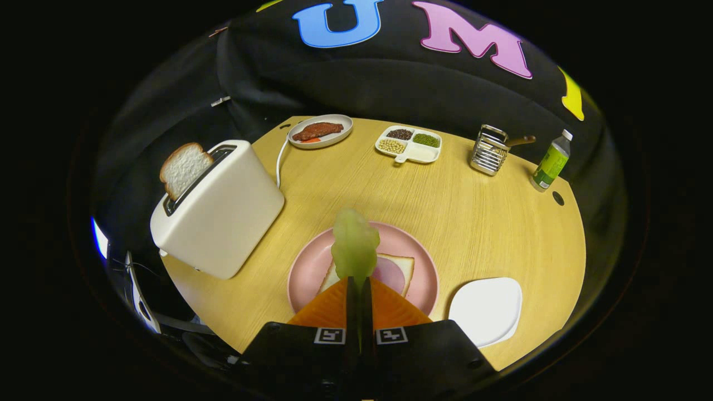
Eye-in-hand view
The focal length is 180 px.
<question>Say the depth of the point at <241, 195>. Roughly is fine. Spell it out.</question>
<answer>Nine inches.</answer>
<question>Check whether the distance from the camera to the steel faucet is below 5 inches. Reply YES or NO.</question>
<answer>No steel faucet in this image.</answer>
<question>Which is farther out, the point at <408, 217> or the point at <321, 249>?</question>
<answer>The point at <408, 217>.</answer>
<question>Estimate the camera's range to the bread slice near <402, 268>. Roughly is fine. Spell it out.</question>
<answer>Nine inches.</answer>
